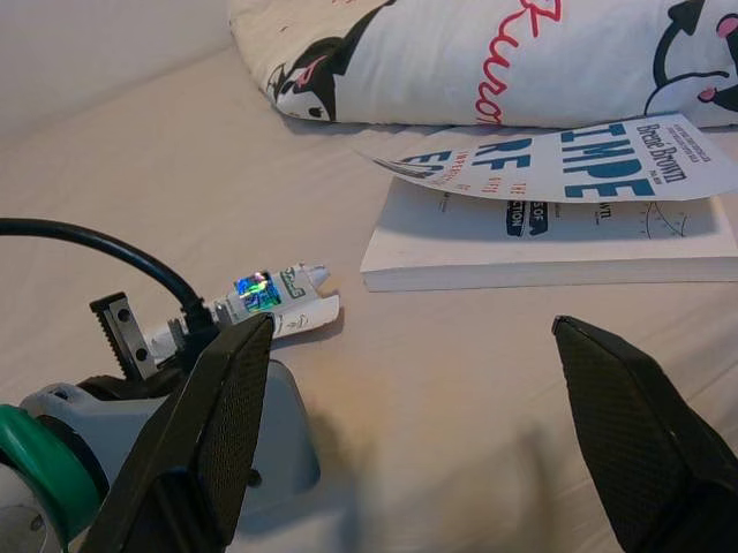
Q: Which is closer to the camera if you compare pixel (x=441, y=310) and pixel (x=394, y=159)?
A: pixel (x=441, y=310)
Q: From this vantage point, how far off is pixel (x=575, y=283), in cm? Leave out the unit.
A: 24.3
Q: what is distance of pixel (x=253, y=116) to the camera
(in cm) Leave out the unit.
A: 57.3
